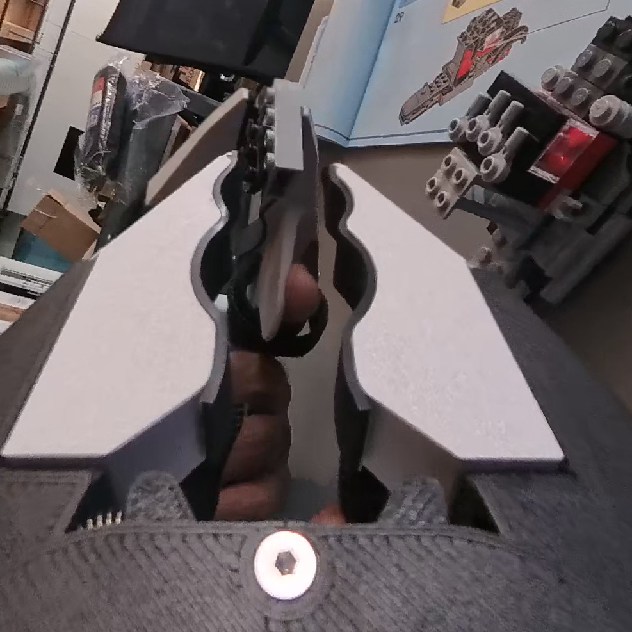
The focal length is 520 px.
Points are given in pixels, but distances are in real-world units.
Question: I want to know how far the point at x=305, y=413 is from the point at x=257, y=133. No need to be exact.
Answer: 0.19 m

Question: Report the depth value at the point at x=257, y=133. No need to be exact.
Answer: 0.15 m

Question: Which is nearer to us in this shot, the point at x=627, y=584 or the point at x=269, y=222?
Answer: the point at x=627, y=584

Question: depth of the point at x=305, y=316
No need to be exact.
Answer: 0.18 m

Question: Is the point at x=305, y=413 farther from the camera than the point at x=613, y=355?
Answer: yep

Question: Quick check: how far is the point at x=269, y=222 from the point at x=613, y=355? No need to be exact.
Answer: 0.11 m

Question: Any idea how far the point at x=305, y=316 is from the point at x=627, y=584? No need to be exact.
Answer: 0.13 m

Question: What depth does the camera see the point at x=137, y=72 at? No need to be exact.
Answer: 1.69 m

